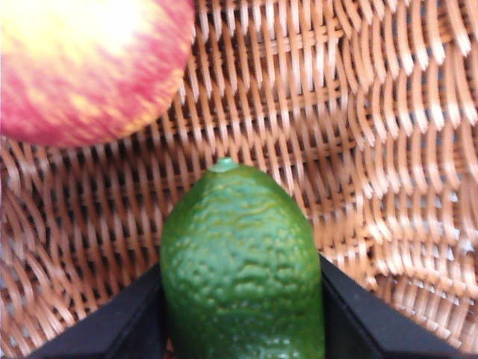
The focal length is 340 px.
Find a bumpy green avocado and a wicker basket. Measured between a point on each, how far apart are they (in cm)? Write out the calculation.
Bumpy green avocado: pixel (243, 270), depth: about 8.3 cm
Wicker basket: pixel (388, 149), depth: about 13.1 cm
Gap in the image plane: about 6.5 cm
Depth gap = 13.1 - 8.3 = 4.8 cm
Total distance = sqrt(gap in the image plane^2 + depth gap^2) = sqrt(6.5^2 + 4.8^2) = 8.1 cm
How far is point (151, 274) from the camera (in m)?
0.103
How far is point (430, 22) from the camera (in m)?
0.108
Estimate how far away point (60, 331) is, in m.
0.136
